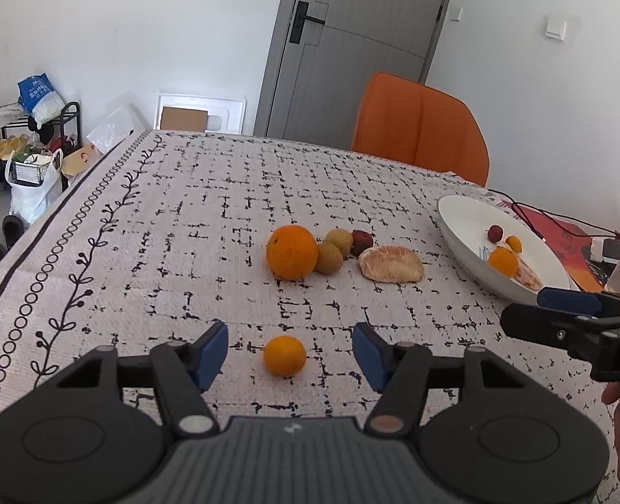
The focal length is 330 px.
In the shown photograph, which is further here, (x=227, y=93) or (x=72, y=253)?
(x=227, y=93)

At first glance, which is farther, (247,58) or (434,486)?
(247,58)

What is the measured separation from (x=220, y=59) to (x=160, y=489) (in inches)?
68.45

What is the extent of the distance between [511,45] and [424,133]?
761 millimetres

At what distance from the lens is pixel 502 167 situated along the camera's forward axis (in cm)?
113.3

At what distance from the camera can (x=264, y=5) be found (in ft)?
4.115

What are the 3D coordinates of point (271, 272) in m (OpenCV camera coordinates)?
(-0.031, 0.016, 0.260)

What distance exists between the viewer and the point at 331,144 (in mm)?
1770

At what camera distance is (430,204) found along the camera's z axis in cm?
45.5

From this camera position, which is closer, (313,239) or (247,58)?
(313,239)

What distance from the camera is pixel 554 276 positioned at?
0.336 metres

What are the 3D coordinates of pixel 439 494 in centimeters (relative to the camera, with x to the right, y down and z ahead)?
(2.2, 4.0, 4.0)

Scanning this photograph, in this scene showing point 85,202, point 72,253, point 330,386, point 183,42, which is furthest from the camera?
point 183,42

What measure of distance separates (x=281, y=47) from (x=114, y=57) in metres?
0.883

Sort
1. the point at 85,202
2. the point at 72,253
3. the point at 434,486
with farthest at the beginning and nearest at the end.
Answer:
the point at 85,202
the point at 72,253
the point at 434,486

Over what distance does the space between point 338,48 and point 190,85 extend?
31.21 inches

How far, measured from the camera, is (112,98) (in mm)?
1362

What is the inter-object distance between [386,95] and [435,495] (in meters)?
0.846

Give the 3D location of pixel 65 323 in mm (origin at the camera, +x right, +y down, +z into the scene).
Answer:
(-159, 47, 165)

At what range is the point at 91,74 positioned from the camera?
48.98 inches

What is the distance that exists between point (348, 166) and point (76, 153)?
1539 millimetres

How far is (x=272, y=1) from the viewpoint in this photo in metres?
1.248

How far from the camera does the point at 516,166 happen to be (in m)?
1.057
